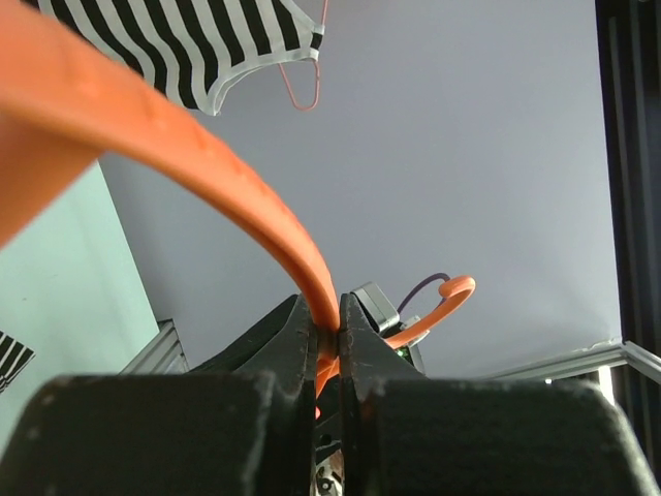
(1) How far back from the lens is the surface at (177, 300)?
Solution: 81.6 cm
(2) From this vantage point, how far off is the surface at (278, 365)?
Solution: 8.1 cm
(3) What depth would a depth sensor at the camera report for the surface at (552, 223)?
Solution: 80.8 cm
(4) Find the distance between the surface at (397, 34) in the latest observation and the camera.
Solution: 70.9 cm
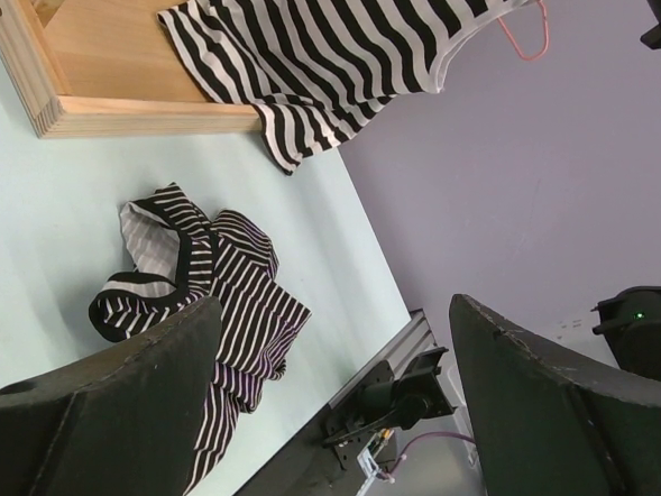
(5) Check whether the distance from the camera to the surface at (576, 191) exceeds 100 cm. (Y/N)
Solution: N
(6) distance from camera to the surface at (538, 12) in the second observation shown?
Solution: 68.6 cm
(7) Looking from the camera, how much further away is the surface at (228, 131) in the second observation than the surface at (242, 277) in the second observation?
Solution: 16.5 cm
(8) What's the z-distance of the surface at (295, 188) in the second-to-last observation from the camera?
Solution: 77.0 cm
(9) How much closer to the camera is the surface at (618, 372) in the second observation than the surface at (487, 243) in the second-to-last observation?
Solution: 73.1 cm
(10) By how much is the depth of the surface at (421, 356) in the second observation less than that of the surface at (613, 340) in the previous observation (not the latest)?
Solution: 28.7 cm
